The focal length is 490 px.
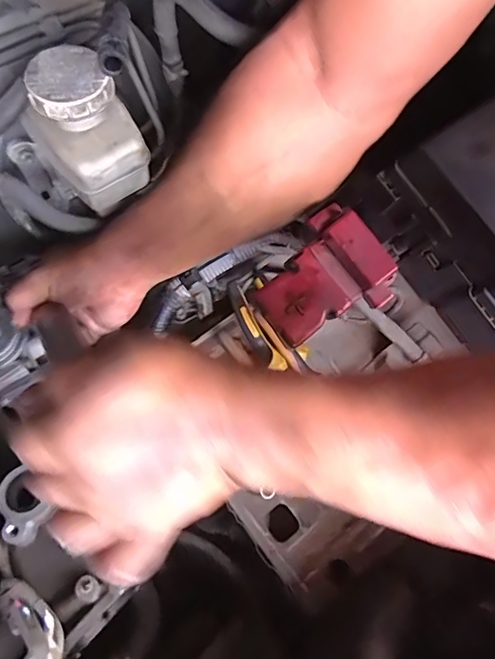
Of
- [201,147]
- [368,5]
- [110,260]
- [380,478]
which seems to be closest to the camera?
[380,478]

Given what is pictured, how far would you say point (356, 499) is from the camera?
231mm

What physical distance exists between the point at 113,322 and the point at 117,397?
0.236m

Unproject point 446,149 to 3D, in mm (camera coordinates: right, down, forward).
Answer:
(140, -127, 344)

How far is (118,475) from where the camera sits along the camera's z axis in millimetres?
234

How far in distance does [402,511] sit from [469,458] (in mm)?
42

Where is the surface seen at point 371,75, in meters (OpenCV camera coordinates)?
(0.075, -0.153, 0.291)

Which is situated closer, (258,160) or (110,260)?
(258,160)

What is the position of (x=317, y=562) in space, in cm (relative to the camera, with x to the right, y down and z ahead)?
(6.6, 21.7, 47.6)

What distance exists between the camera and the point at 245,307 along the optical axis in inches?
20.80

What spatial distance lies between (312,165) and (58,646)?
14.56 inches

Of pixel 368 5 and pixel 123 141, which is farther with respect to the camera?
pixel 123 141

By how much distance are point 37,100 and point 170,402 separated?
0.228 m

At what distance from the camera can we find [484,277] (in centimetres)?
35.9

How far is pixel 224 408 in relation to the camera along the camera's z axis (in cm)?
23.7

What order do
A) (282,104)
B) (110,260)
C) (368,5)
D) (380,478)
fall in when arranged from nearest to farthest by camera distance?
(380,478) → (368,5) → (282,104) → (110,260)

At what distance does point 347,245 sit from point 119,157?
0.572 feet

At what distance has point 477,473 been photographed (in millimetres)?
205

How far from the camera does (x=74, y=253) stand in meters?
0.408

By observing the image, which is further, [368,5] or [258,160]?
[258,160]

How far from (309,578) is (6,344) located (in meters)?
0.370

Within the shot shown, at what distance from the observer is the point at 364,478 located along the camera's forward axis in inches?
8.82

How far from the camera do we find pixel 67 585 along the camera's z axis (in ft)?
1.284
